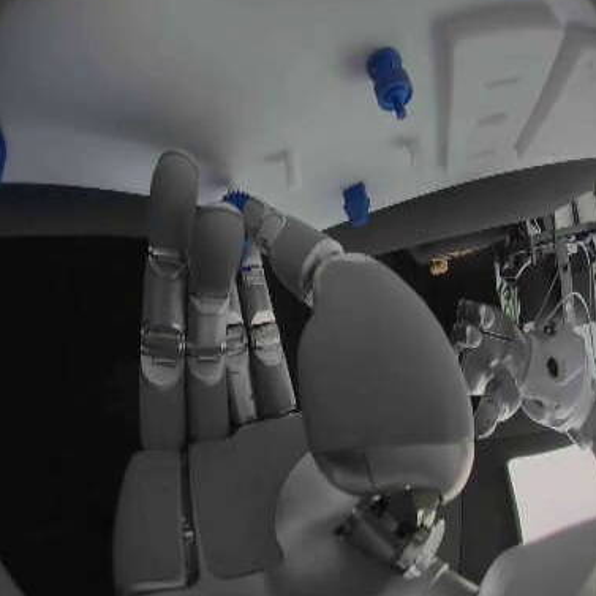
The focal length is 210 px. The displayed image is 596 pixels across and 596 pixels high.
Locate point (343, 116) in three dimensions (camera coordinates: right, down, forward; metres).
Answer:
(0.022, -0.069, 0.086)

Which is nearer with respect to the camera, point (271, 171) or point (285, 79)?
point (285, 79)

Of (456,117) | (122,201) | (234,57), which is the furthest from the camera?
(122,201)

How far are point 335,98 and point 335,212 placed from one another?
0.451ft

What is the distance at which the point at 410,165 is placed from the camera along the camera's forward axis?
0.132 metres

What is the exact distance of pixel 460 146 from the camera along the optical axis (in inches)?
3.93

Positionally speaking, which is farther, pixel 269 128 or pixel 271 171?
pixel 271 171

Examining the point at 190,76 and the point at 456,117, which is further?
the point at 456,117

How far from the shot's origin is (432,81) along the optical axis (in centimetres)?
6.2

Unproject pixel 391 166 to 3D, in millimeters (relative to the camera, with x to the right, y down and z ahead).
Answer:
(67, -75, 134)

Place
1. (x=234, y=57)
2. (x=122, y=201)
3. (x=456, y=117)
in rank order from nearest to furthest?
1. (x=234, y=57)
2. (x=456, y=117)
3. (x=122, y=201)

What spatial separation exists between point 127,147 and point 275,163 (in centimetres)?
8.1

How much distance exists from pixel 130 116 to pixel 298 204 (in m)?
0.139

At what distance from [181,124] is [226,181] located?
5.2 centimetres

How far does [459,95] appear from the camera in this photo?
2.44 inches

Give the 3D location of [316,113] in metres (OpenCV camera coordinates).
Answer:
(0.009, -0.067, 0.082)

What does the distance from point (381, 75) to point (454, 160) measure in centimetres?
10.9

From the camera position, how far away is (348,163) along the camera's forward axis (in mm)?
127

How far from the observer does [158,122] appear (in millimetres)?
65

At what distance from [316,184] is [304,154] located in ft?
0.128

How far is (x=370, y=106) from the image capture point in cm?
8.0

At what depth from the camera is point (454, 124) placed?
8.1cm

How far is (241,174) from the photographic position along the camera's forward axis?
12.0 cm
